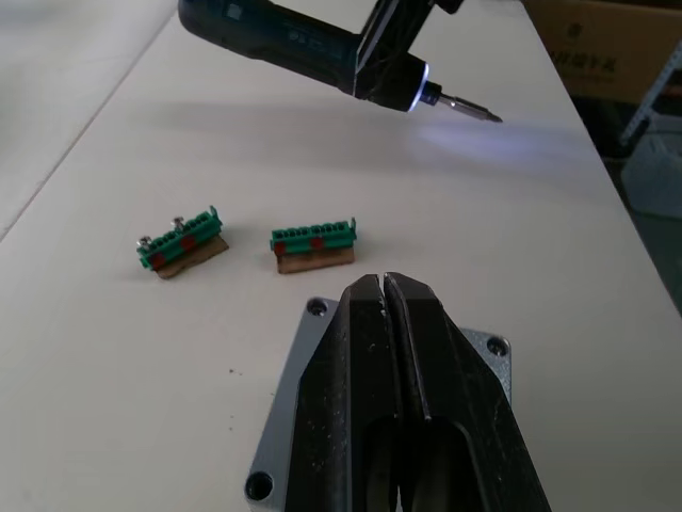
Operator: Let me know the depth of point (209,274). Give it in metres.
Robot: ~0.238 metres
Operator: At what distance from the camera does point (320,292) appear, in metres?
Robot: ~0.231 metres
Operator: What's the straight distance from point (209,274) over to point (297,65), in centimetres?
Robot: ~13.5 centimetres
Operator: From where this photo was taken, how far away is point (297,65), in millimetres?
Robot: ~253 millimetres
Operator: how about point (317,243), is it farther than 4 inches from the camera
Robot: yes
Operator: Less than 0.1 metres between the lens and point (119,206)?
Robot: no
